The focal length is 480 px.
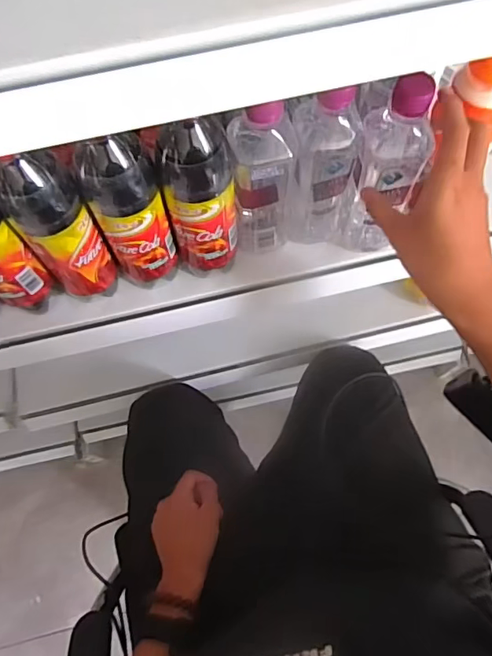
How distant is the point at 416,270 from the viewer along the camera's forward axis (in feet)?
1.26

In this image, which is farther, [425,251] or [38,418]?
[38,418]

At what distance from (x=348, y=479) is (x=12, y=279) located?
45.3 centimetres

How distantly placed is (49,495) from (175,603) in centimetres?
76.4

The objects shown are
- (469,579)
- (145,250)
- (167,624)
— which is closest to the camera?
(145,250)

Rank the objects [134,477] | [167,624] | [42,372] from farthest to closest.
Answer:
[42,372] → [134,477] → [167,624]

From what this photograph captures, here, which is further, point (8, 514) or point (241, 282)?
point (8, 514)

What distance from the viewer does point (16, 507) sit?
1137 mm

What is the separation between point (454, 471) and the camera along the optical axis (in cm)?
112.9

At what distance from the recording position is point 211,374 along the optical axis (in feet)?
2.70

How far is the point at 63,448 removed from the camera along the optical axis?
1.12 meters

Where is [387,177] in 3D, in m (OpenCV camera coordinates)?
(0.125, -0.133, 0.425)

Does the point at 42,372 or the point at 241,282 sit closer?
the point at 241,282

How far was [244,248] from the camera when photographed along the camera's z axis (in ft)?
1.68

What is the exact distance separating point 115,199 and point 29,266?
0.380ft

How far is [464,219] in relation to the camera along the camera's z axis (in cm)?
36.1

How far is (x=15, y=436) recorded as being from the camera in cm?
111.9

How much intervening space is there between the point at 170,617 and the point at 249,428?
0.71 m

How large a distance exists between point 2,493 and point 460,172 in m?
1.17

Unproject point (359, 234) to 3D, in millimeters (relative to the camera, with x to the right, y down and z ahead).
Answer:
(120, -98, 510)

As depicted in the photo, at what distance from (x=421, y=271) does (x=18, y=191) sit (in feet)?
1.03

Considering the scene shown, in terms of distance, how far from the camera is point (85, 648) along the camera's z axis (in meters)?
0.52

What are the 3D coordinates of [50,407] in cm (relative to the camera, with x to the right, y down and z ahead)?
(-32.3, 13.2, 79.9)
